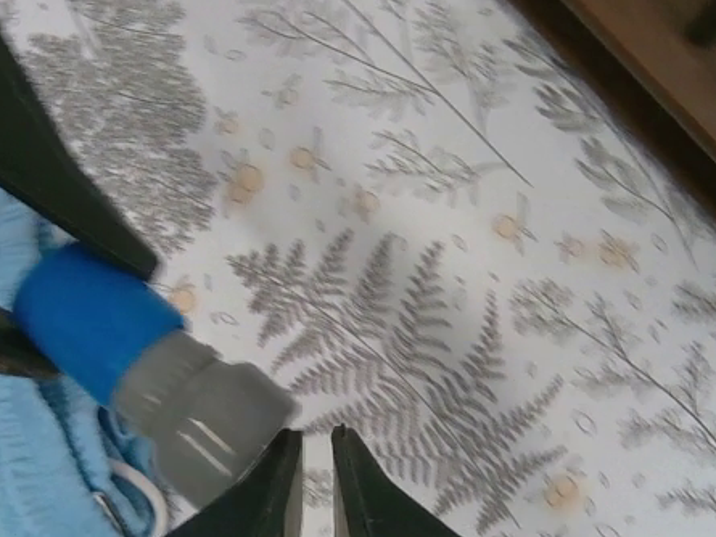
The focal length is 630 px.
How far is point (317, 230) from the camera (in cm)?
26.5
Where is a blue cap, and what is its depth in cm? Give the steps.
Pixel: (87, 312)
Opposite edges: (40, 264), (137, 357)
Size in the image = √((137 − 40)² + (357 − 264)²) = 134 px
True size ≈ 3.0 cm
Distance from the camera = focal length × true size / size in the image = 630 × 3.0 / 134 = 14.1 cm
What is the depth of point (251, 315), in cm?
27.3
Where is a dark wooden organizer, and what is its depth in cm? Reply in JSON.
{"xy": [620, 23], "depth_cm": 19.7}
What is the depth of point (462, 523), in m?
0.261
